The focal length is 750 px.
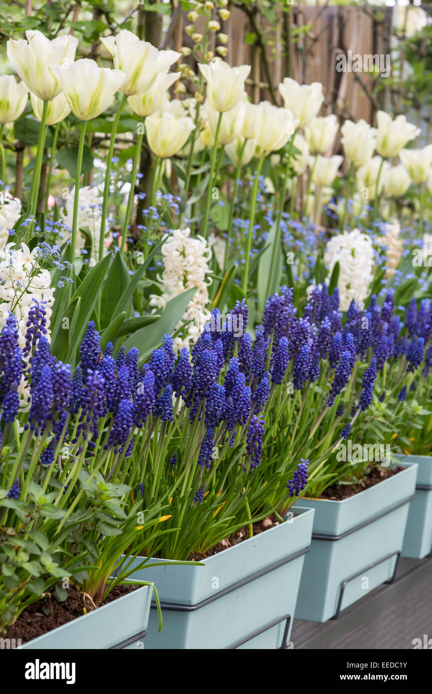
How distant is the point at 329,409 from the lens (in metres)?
1.84

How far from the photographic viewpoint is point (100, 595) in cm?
117

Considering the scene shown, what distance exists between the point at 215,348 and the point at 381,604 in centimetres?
93

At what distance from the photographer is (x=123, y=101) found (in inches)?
63.2

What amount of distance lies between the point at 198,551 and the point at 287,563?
21cm

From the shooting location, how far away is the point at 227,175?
10.1 feet

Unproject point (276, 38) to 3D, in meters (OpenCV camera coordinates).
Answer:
(0.31, -1.58, 3.85)

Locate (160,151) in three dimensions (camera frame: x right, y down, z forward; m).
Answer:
(-0.15, -0.53, 2.02)

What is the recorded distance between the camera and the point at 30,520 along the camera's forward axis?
3.18 feet

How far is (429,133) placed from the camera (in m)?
6.60

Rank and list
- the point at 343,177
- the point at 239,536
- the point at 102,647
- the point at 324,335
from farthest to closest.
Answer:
the point at 343,177, the point at 324,335, the point at 239,536, the point at 102,647

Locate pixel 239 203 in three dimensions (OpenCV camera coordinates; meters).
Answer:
(0.11, -0.67, 3.47)

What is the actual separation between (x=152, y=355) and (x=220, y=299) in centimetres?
86

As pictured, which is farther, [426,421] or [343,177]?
[343,177]

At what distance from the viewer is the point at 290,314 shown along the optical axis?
1.73m

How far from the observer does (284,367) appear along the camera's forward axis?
1.45 m

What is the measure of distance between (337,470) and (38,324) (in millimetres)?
992

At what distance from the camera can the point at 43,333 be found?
1.13 m

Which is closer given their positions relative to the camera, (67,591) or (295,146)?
(67,591)

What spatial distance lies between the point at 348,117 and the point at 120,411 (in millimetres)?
4323

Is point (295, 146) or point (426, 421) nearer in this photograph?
point (426, 421)

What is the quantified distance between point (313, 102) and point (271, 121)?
0.41 meters

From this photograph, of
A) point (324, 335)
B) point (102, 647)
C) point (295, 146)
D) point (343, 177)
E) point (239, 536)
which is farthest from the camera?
point (343, 177)
